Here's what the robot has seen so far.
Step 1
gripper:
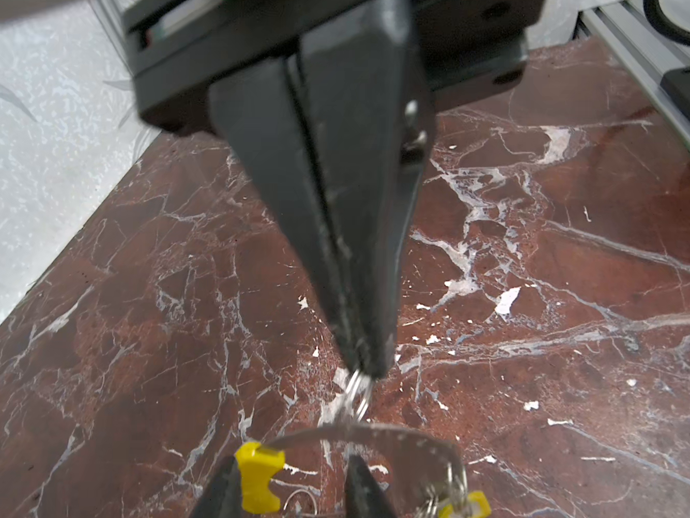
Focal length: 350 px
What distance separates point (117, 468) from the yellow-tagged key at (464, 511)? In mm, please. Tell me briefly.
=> My estimate is 241 mm.
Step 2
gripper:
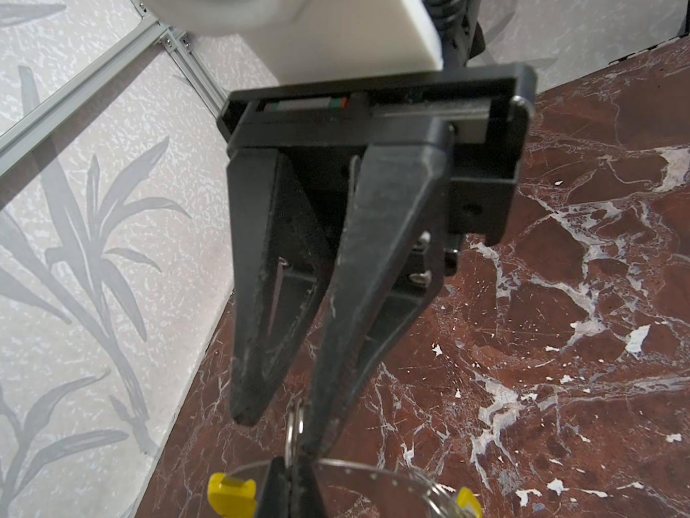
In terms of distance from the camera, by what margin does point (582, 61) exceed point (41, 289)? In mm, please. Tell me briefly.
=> Just about 208 mm.
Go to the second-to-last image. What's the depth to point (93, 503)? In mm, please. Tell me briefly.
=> Maybe 219 mm.
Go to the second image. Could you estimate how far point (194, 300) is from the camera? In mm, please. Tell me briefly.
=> Its depth is about 623 mm.
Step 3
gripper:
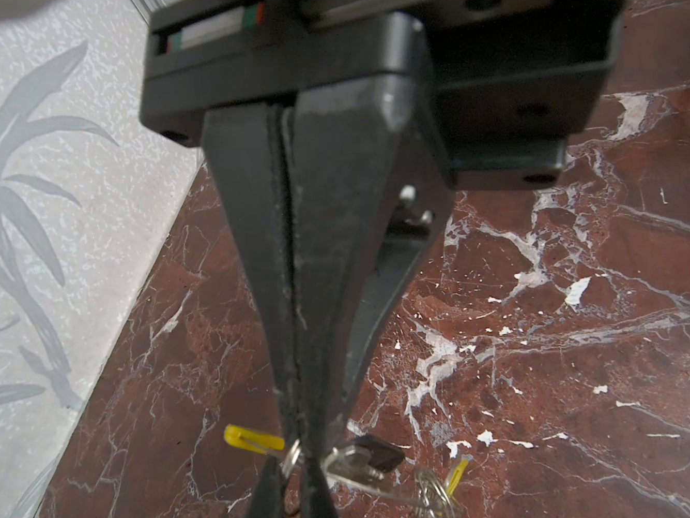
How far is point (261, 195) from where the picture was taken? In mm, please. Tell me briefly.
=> Looks like 75 mm.
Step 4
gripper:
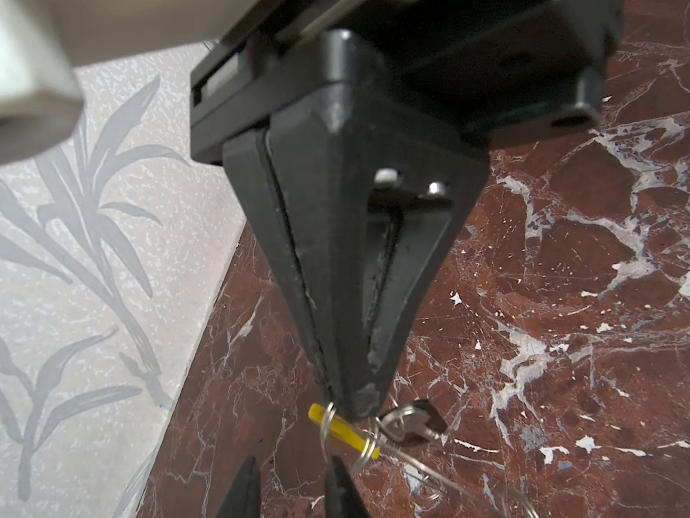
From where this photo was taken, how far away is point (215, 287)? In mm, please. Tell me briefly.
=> That's 624 mm.
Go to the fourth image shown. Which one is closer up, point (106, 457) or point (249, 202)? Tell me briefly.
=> The closer one is point (249, 202).
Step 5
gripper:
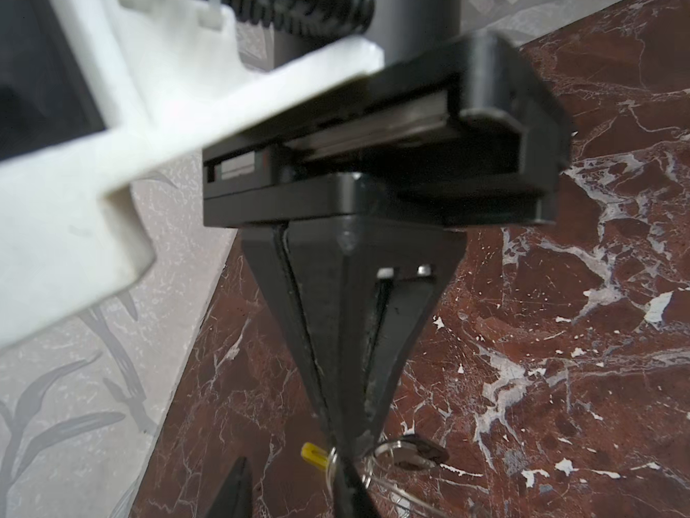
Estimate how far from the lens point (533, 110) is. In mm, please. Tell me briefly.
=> Maybe 80 mm.
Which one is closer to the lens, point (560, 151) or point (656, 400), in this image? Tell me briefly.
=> Point (560, 151) is closer to the camera.
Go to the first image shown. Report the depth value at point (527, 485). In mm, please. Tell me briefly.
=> Looks like 199 mm.
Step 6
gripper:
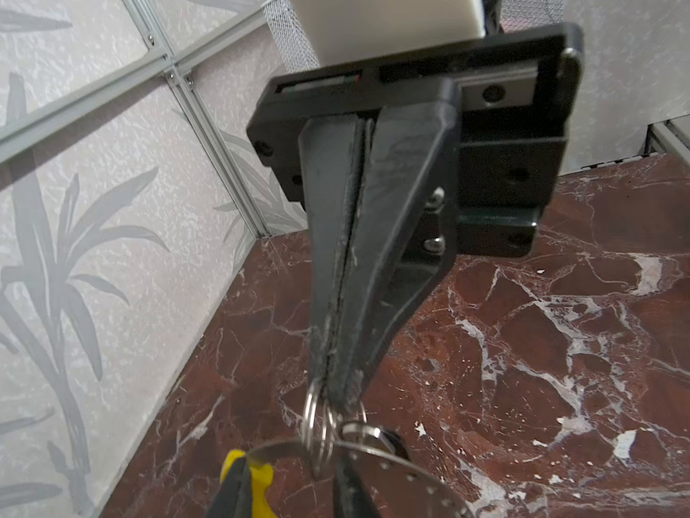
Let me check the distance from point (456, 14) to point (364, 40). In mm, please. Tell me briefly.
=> Straight line: 27 mm.
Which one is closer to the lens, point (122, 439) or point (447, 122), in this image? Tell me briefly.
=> Closer: point (447, 122)
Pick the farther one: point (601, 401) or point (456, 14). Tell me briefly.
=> Probably point (601, 401).
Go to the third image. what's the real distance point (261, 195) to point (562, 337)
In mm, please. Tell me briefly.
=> roughly 294 mm
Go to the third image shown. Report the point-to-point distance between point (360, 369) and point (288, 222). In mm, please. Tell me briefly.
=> They're about 46 mm apart.
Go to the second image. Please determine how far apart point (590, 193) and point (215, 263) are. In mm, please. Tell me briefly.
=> My estimate is 595 mm.
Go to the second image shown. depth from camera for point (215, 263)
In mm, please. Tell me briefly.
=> I'd estimate 687 mm.
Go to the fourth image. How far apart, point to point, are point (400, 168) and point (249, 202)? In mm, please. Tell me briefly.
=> 41 mm
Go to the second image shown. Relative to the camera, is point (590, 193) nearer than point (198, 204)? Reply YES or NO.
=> YES
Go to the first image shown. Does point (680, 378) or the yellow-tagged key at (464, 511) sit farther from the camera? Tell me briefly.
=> Farther: point (680, 378)
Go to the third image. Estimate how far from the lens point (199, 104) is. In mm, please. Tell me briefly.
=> I'd estimate 79 mm.
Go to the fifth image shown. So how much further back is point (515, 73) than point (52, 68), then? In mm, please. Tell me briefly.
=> About 33 mm.
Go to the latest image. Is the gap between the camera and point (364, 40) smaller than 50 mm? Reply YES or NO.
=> NO
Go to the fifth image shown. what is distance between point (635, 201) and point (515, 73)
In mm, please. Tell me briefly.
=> My estimate is 360 mm.
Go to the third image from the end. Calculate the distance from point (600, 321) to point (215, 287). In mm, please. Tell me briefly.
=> Straight line: 546 mm.
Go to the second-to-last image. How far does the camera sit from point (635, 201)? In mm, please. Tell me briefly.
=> Around 355 mm.
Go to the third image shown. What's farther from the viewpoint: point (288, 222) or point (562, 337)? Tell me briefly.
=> Point (562, 337) is further away.
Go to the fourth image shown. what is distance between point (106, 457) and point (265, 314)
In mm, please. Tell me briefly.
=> approx 292 mm
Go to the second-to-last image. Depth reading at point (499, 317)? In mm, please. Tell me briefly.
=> About 349 mm.
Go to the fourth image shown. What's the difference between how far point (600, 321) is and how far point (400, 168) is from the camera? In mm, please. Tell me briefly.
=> Looks like 215 mm.
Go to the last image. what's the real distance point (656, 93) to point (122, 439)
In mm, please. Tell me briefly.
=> Estimated: 925 mm.
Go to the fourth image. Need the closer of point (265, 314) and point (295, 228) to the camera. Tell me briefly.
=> Point (295, 228) is nearer the lens.
